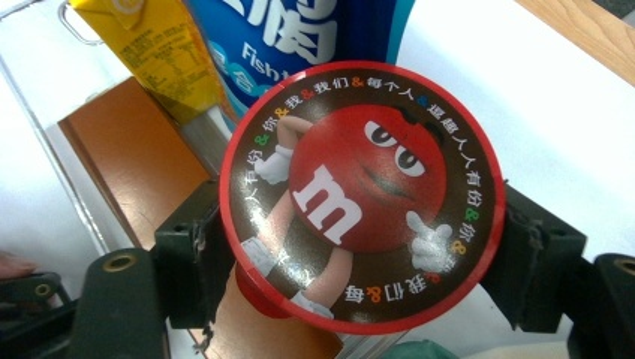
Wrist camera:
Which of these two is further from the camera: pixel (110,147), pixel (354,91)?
pixel (110,147)

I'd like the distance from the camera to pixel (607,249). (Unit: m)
0.205 m

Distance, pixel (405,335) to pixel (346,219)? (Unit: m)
0.150 m

